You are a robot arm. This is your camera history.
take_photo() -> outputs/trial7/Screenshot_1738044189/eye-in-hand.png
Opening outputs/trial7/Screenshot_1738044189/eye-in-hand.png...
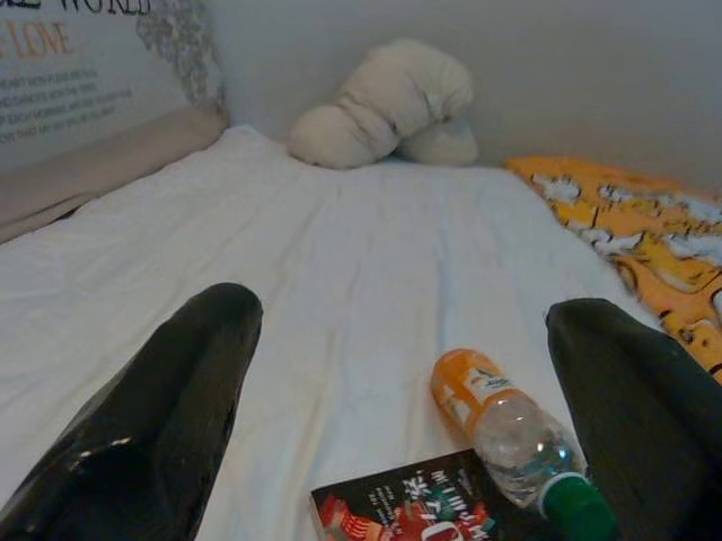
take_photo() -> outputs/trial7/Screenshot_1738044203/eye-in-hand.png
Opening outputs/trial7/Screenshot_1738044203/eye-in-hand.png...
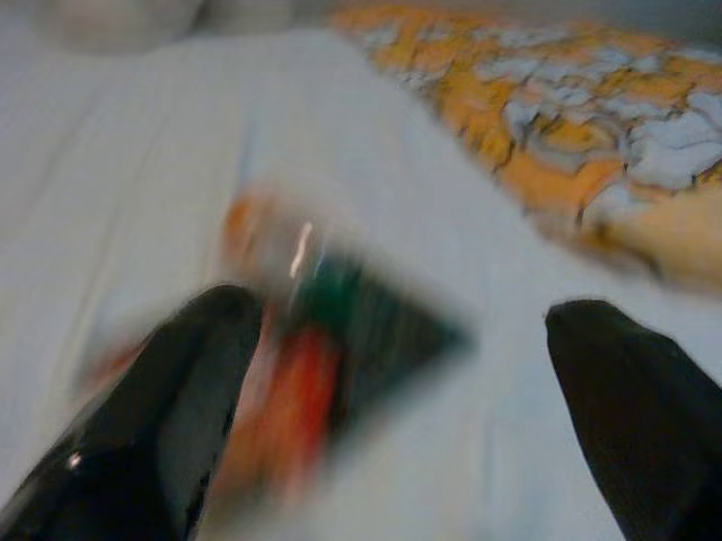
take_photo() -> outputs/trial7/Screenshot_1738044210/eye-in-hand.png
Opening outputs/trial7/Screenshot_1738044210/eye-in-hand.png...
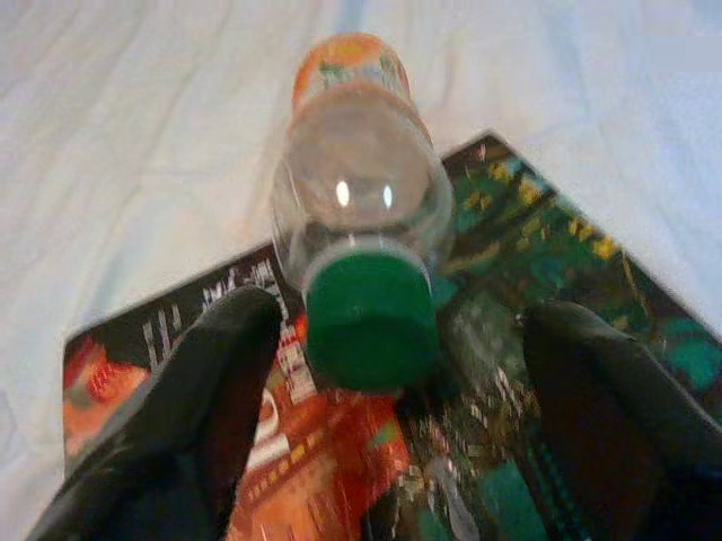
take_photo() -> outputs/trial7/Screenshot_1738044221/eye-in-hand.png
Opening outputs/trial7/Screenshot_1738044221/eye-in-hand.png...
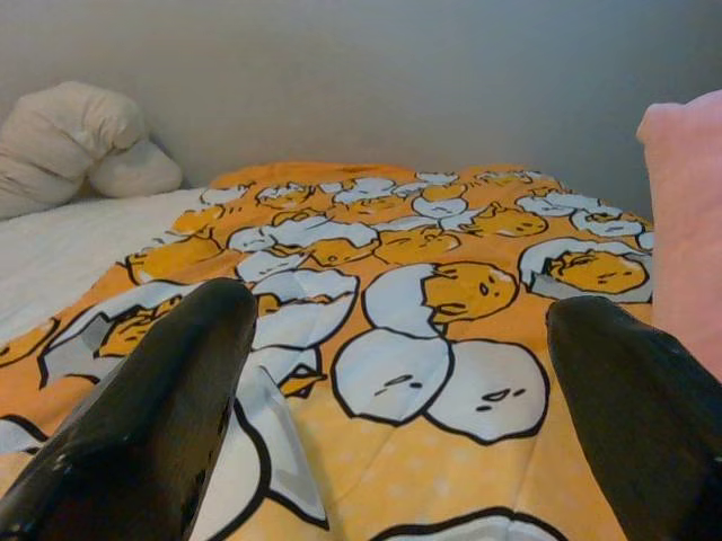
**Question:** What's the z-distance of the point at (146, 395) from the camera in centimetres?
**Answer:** 6.1 cm

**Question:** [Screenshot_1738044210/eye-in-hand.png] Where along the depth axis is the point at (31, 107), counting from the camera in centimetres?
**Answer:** 39.4 cm

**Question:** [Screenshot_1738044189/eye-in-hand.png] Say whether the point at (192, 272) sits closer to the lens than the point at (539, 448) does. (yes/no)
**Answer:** No

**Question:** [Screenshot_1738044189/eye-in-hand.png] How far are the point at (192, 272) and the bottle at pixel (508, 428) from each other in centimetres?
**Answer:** 39.1 cm

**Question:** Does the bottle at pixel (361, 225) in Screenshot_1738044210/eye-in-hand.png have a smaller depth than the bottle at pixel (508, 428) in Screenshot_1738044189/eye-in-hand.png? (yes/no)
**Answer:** Yes

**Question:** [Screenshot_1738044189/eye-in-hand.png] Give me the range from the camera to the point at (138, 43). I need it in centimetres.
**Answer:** 83.1 cm

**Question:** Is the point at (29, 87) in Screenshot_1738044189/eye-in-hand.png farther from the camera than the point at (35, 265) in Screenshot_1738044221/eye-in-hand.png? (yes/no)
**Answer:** No

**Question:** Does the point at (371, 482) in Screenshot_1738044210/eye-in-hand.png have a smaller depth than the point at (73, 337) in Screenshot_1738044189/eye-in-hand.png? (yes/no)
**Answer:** Yes

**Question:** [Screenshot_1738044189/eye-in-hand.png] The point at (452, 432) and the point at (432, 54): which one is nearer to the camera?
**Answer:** The point at (452, 432)

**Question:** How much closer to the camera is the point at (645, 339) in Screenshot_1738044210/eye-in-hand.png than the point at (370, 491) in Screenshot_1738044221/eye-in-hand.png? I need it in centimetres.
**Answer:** 12.2 cm

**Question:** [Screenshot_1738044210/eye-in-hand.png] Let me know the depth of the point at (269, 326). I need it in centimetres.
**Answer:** 9.0 cm

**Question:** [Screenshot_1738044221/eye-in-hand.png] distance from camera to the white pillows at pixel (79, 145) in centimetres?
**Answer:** 100.6 cm

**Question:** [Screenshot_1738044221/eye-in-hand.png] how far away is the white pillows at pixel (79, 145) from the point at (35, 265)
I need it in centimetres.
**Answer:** 41.3 cm

